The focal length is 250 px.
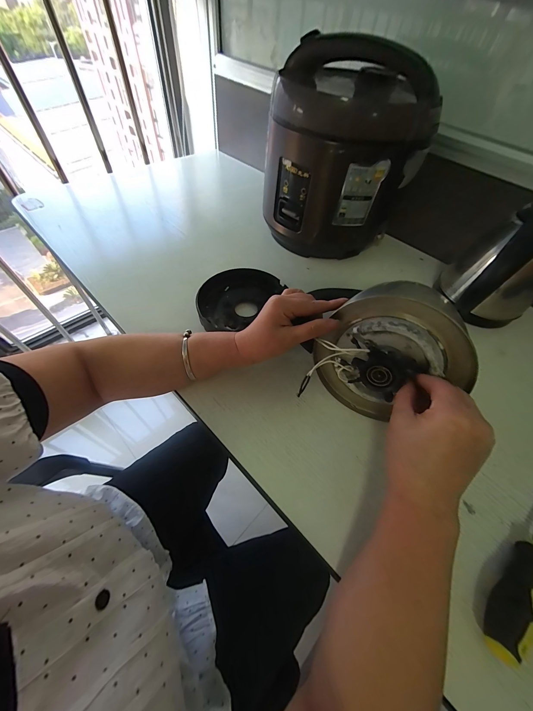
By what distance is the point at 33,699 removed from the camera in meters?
0.141

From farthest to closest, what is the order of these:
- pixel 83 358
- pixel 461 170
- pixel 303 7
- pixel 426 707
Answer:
1. pixel 303 7
2. pixel 461 170
3. pixel 83 358
4. pixel 426 707

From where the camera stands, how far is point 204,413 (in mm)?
318

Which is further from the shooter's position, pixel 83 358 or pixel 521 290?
pixel 521 290

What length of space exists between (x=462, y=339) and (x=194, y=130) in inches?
49.66

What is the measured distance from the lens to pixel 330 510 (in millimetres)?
267

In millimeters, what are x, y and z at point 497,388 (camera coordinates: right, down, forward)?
(352, 50, 383)

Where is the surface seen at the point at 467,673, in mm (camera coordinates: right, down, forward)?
(169, 266, 211)

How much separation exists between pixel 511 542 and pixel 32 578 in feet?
1.399

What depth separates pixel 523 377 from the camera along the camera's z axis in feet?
1.317

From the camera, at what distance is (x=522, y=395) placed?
38.1cm

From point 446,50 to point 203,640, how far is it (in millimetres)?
1149

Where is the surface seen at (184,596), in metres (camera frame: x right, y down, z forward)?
(-0.127, 0.373, 0.389)

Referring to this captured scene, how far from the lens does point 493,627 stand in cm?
21.4

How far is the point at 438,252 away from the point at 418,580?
60.8 centimetres

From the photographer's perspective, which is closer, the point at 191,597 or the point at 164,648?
the point at 164,648

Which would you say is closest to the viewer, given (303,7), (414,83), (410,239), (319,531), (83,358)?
(319,531)

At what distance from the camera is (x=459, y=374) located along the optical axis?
0.790 feet

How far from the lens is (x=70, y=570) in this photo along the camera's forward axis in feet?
0.621

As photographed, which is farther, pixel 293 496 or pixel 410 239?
pixel 410 239

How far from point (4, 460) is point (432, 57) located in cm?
99.3

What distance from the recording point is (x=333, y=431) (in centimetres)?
31.1

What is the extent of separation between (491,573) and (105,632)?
343 millimetres
